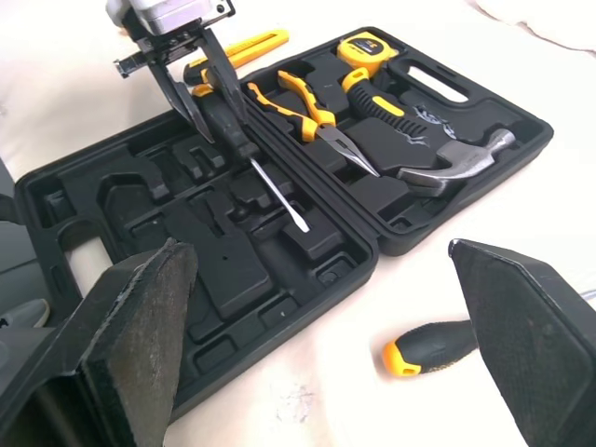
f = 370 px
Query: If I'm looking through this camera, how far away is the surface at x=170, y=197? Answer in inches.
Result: 11 in
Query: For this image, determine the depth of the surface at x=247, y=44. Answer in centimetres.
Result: 43 cm
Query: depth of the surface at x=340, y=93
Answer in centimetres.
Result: 34 cm
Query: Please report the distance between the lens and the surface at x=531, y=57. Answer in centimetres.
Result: 41 cm
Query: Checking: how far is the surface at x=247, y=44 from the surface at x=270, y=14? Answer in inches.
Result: 4 in
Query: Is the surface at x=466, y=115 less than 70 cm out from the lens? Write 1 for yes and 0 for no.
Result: 1
